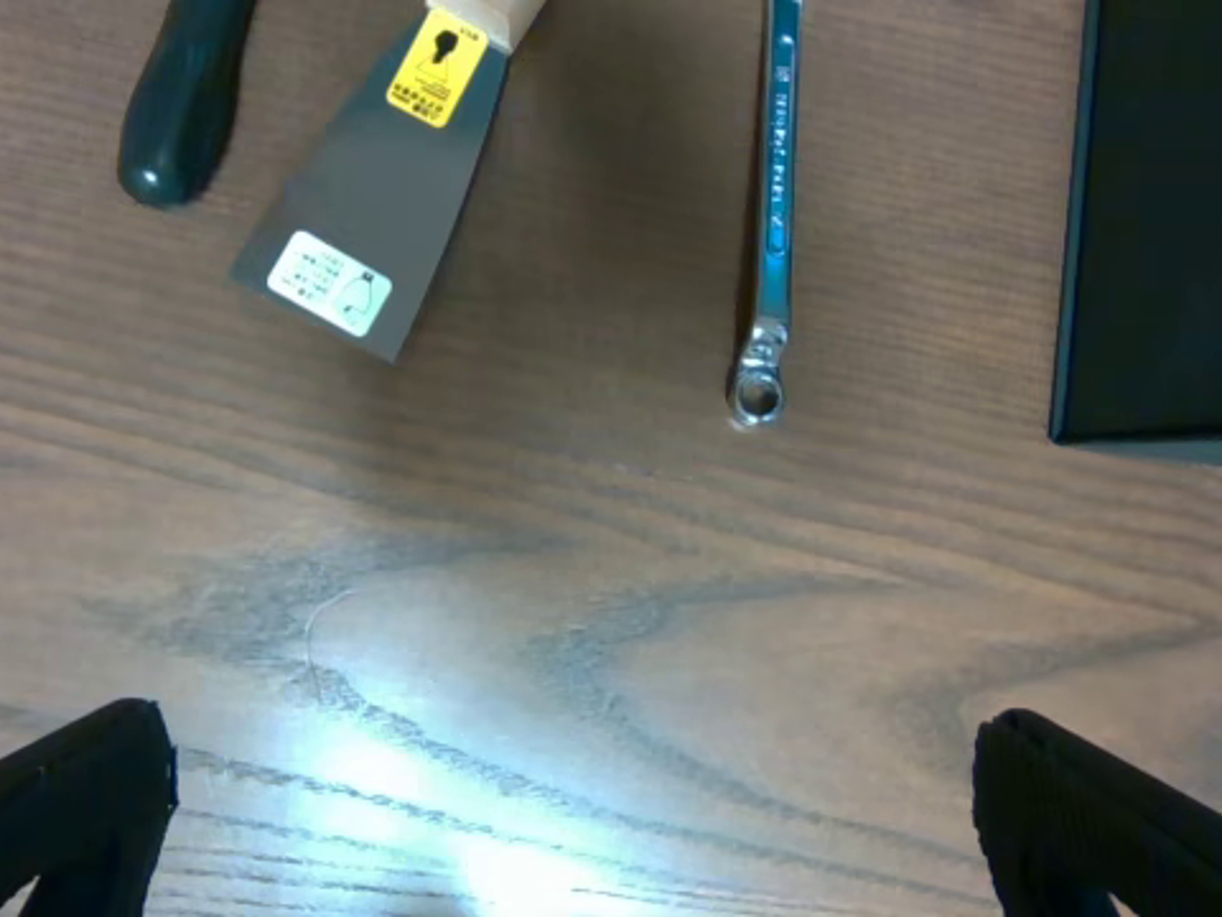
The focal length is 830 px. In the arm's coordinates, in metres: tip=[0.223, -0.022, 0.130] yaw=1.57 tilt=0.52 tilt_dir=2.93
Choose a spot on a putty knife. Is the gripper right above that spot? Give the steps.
Putty knife: at (347, 245)
Going straight down, the gripper lands at: (513, 601)
Error right in the picture ≈ -0.047 m
Error up in the picture ≈ 0.098 m
Picture right, in the arm's axes = (cos(yaw), sin(yaw)) = (cos(1.57), sin(1.57)) = (0.001, 1.000)
Picture up, in the arm's axes = (-sin(yaw), cos(yaw)) = (-1.000, 0.001)
Move = error right · picture right + error up · picture up = -0.047 · (0.001, 1.000) + 0.098 · (-1.000, 0.001) = (-0.098, -0.047) m
Target = tip + move = (0.223, -0.022) + (-0.098, -0.047) = (0.125, -0.069) m
Length of the move = √((-0.098)² + (-0.047)²) = 0.109 m
Lined up (within 0.02 m)? 0.109 ≥ 0.02, so no
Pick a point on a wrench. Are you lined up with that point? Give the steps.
Wrench: at (759, 390)
Going straight down, the gripper lands at: (513, 601)
Error right in the picture ≈ 0.071 m
Error up in the picture ≈ 0.061 m
Picture right, in the arm's axes = (cos(yaw), sin(yaw)) = (cos(1.57), sin(1.57)) = (0.001, 1.000)
Picture up, in the arm's axes = (-sin(yaw), cos(yaw)) = (-1.000, 0.001)
Move = error right · picture right + error up · picture up = 0.071 · (0.001, 1.000) + 0.061 · (-1.000, 0.001) = (-0.061, 0.071) m
Target = tip + move = (0.223, -0.022) + (-0.061, 0.071) = (0.162, 0.049) m
Length of the move = √((-0.061)² + 0.071²) = 0.094 m
Lined up (within 0.02 m)? 0.094 ≥ 0.02, so no
